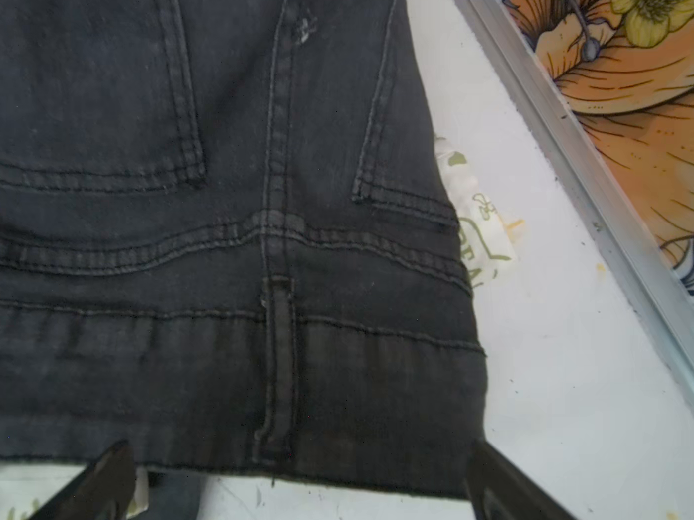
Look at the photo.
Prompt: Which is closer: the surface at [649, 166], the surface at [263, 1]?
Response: the surface at [263, 1]

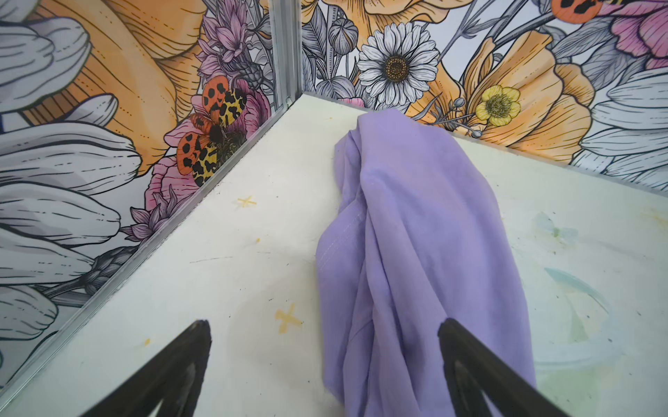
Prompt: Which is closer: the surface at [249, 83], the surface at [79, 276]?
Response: the surface at [79, 276]

